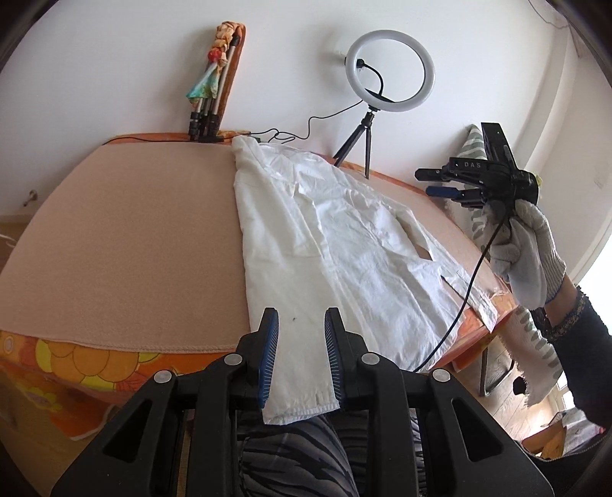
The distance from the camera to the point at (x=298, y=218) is 13.7 in.
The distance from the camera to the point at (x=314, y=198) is 17.1 in.
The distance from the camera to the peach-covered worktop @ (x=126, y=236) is 9.4 in.
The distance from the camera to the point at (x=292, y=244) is 12.3 in.
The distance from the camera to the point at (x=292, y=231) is 12.7 in.
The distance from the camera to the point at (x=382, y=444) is 1.7 in.
